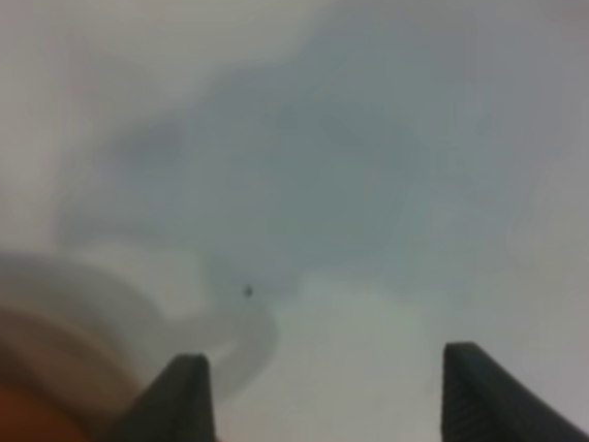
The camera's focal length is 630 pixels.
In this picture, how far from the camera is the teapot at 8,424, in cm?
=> 16.4
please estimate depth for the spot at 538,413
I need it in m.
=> 0.089
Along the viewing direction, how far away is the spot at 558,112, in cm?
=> 18.1
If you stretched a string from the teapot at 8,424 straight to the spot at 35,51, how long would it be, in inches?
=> 3.7
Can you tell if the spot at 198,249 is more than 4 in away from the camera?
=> yes
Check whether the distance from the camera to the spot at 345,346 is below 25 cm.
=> yes
